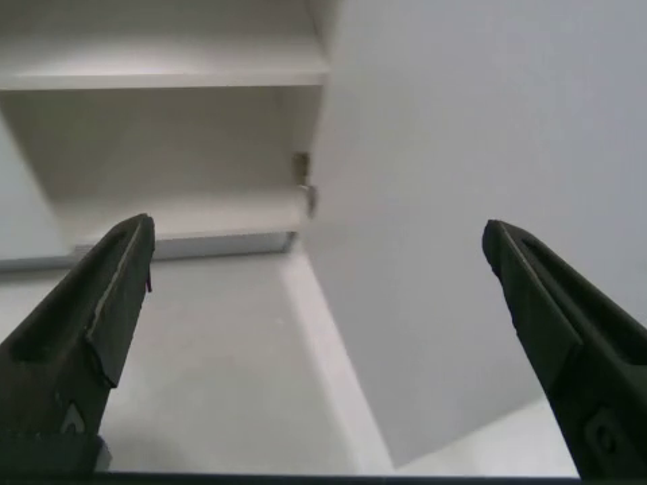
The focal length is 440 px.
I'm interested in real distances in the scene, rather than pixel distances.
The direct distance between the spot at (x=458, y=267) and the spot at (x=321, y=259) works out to 12.9 inches.
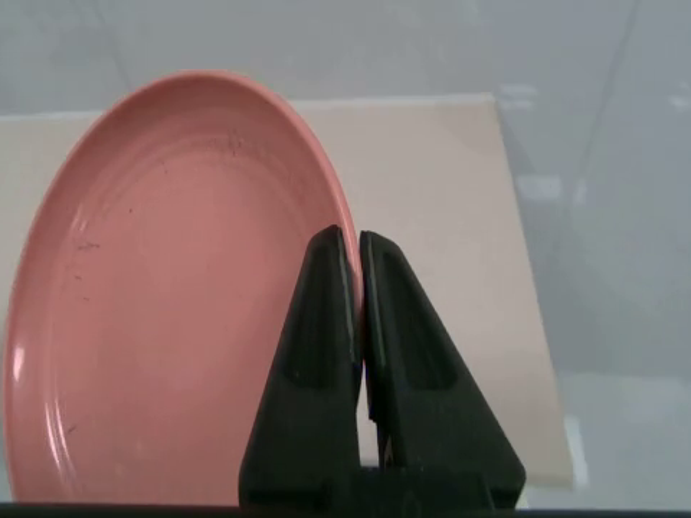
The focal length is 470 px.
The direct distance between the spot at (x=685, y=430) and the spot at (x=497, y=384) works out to 37.2 inches.
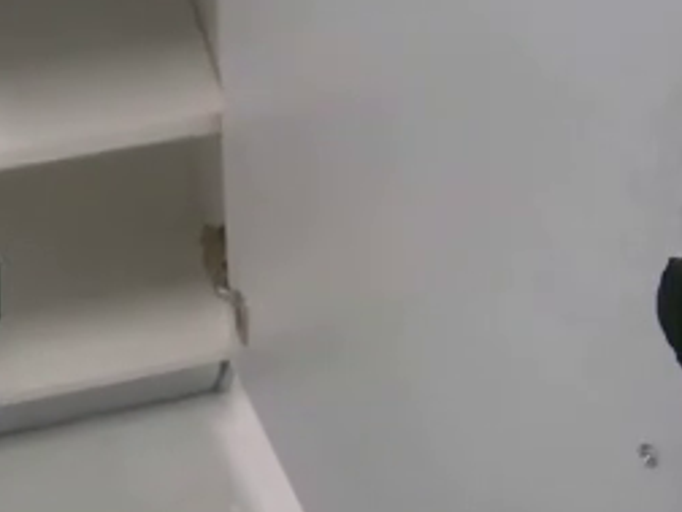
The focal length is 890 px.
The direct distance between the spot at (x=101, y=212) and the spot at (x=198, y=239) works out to 3.9 inches.
